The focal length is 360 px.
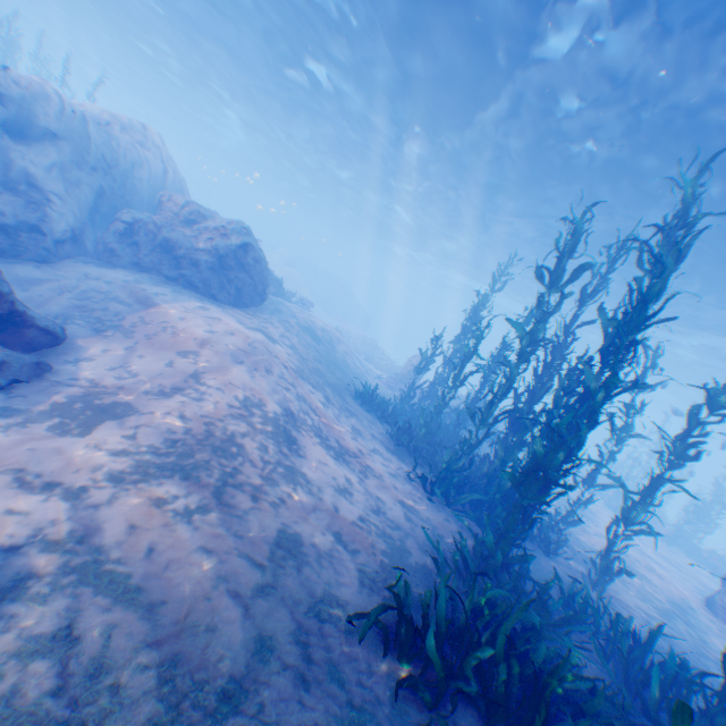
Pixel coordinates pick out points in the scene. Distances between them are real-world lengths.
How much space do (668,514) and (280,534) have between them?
220ft

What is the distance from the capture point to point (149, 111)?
46031 mm

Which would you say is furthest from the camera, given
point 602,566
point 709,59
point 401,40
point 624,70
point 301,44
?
point 301,44

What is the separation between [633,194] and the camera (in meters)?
15.1

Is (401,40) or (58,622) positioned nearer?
(58,622)

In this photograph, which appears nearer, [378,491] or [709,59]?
[378,491]

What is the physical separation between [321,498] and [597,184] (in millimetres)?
17703

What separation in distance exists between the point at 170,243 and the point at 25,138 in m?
4.50

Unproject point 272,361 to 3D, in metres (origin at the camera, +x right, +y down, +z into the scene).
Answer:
(-2.16, -0.04, 8.68)

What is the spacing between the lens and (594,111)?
12375 millimetres

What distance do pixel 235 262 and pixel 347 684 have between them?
12.2 m

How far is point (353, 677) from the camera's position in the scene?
323 centimetres

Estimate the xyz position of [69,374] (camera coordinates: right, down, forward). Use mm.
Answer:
(-5043, 205, 6242)

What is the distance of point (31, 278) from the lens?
28.7 ft

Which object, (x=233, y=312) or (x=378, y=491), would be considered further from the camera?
(x=233, y=312)

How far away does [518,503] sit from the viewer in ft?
19.4

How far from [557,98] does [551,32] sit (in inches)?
94.7

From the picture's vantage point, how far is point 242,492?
15.6 feet

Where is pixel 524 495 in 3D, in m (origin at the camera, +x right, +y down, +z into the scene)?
(2.60, 2.13, 5.85)

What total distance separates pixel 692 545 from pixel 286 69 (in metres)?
35.4

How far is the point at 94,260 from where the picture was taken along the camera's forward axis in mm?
11383

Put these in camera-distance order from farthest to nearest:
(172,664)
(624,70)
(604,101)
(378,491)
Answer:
(604,101) > (624,70) > (378,491) > (172,664)

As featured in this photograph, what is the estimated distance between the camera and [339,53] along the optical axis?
16.5 metres
